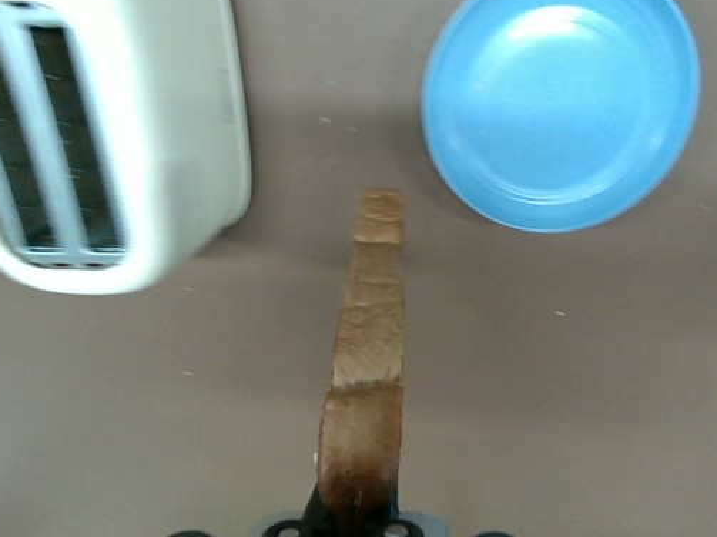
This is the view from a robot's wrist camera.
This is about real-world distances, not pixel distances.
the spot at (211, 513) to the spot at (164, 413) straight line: 0.15 m
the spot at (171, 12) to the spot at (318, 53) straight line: 0.13 m
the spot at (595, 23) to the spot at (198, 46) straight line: 0.28 m
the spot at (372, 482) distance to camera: 0.13 m
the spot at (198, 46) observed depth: 0.37 m
